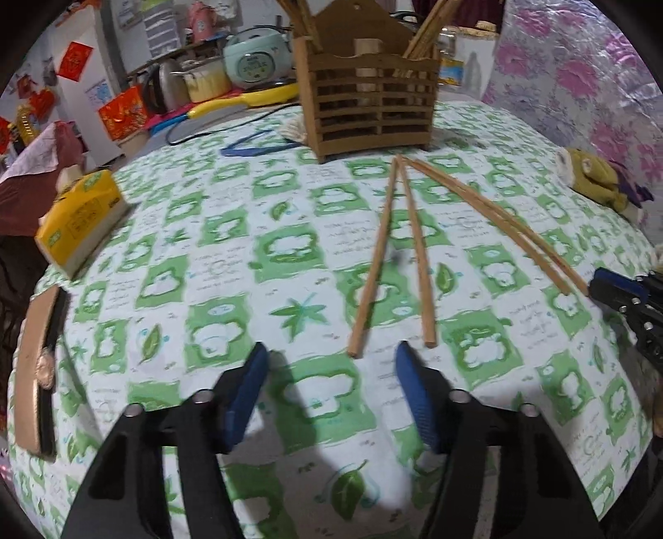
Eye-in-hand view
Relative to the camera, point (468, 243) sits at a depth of 16.8 centimetres.
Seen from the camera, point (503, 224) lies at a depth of 17.6 centimetres.
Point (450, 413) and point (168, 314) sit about 16.3 centimetres from each other.
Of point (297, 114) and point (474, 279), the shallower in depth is point (474, 279).
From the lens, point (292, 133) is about 27.5 centimetres away.
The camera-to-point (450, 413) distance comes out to 6.8 centimetres.
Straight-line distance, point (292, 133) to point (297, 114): 13.7 centimetres.
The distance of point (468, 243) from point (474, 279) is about 3.4 centimetres.
